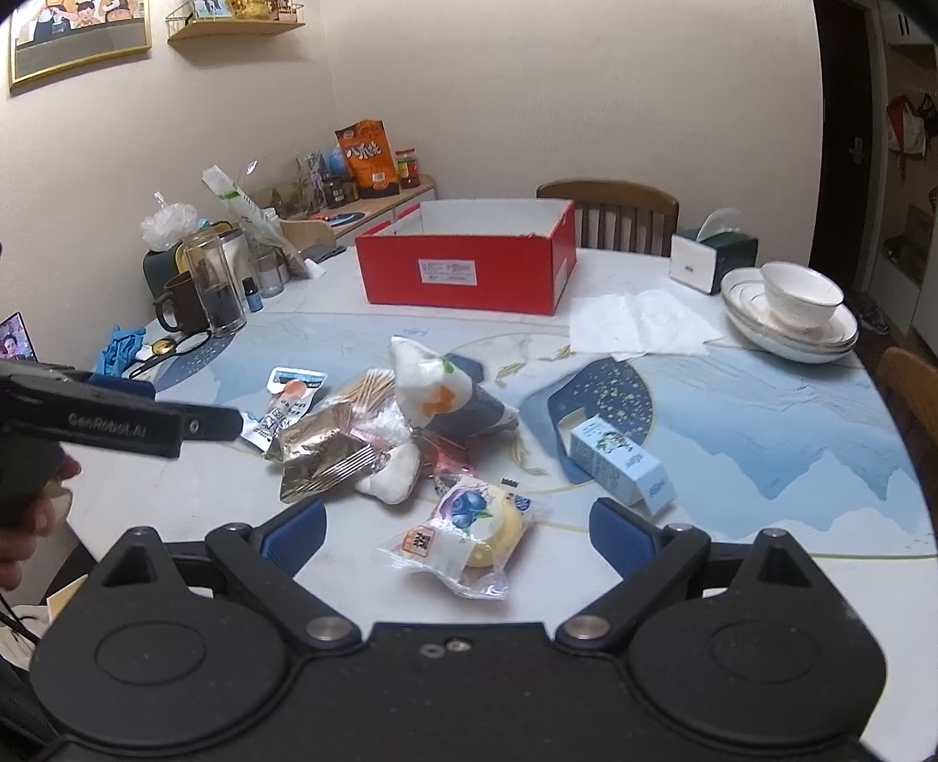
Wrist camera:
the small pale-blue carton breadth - 0.041 meters.
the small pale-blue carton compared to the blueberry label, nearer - The blueberry label.
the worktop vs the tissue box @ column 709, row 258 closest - The worktop.
